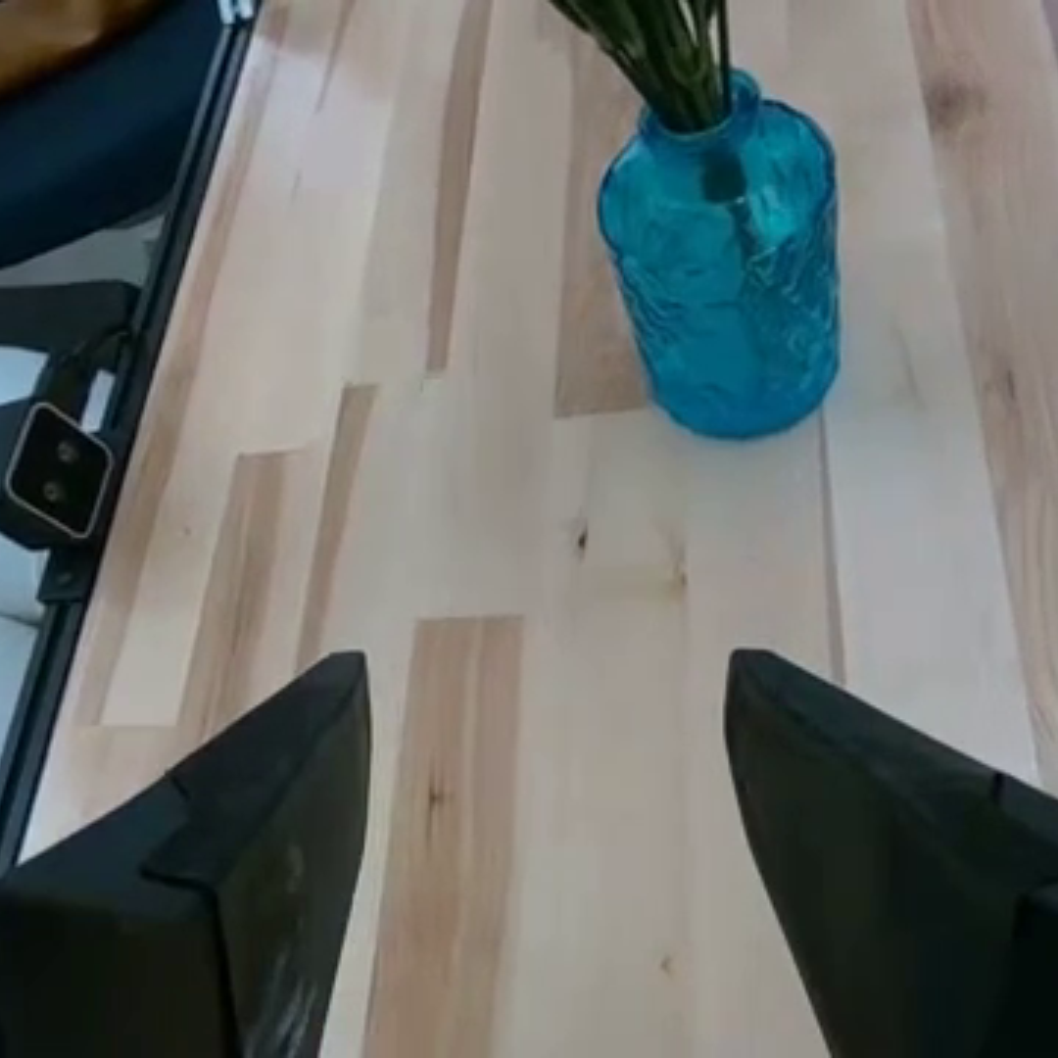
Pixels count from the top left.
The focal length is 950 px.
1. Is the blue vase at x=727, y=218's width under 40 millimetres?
no
